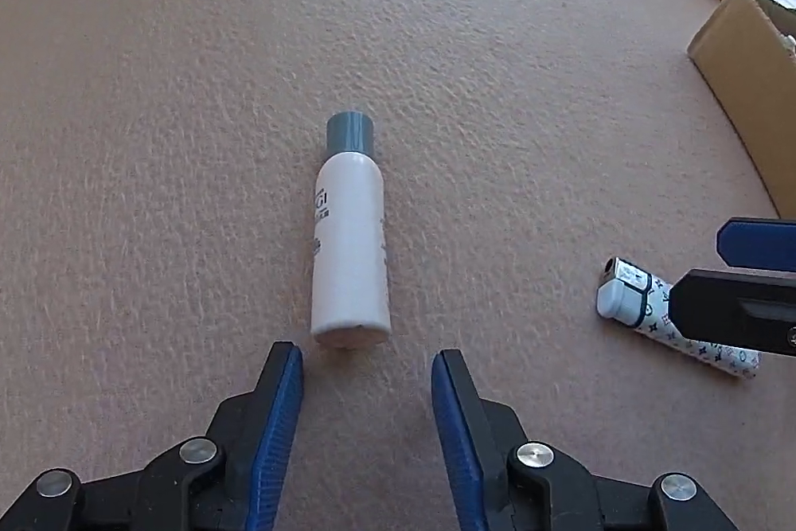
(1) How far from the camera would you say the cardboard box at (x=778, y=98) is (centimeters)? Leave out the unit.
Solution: 19.3
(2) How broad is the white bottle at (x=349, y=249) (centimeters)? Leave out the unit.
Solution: 1.8
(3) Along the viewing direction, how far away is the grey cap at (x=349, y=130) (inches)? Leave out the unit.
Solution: 5.9
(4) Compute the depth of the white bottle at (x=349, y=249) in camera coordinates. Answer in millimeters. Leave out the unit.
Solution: 126
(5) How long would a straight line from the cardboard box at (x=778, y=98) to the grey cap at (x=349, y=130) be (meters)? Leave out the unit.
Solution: 0.240
